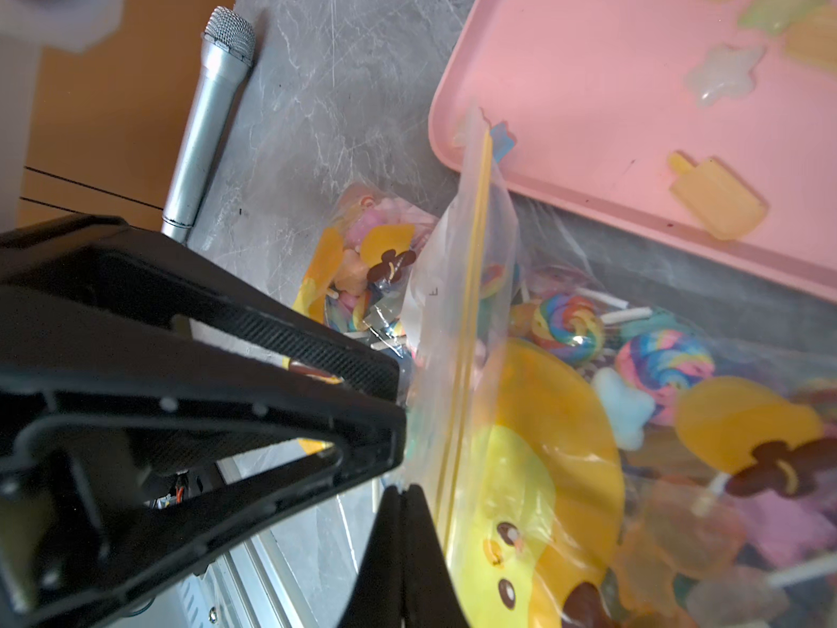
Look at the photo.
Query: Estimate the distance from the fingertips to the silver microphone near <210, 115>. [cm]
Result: 41.6
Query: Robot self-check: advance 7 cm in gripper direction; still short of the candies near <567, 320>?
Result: No.
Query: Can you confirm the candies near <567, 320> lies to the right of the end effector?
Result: Yes.
